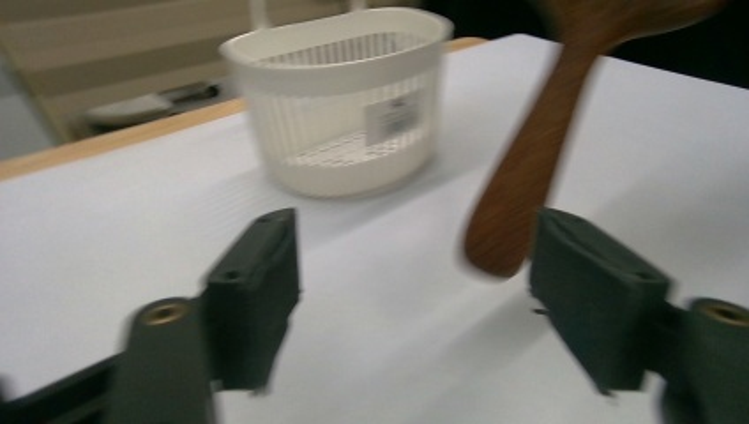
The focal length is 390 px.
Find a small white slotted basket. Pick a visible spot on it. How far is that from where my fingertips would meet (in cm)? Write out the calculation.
Where the fingertips would meet: pixel (407, 237), depth ≈ 11.4 cm
Small white slotted basket: pixel (336, 75), depth ≈ 22.5 cm
Ahead = object depth − fingertip depth = 22.5 − 11.4 = 11.1 cm
Right of the fingertips ≈ -3.2 cm
Down from the fingertips ≈ -8.8 cm
Total distance = √(ahead² + right² + down²) = √(11.1² + (-3.2)² + (-8.8)²) = 14.5 cm
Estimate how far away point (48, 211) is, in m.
0.294
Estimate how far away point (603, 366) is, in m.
0.076
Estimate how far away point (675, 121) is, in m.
0.358
